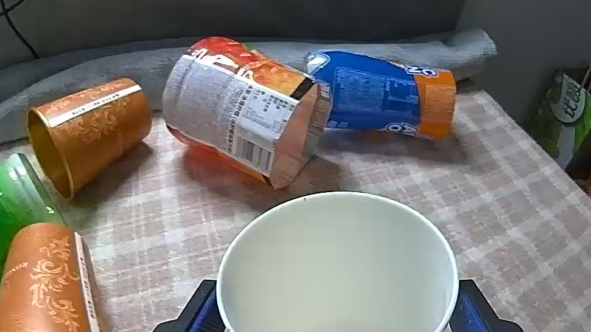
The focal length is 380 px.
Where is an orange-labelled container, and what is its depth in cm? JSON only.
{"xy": [243, 112], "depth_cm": 21.1}
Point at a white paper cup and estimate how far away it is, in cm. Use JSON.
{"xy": [340, 318], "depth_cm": 16.4}
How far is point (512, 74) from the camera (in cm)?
54.2
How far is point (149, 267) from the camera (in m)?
0.200
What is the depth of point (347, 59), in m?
0.276
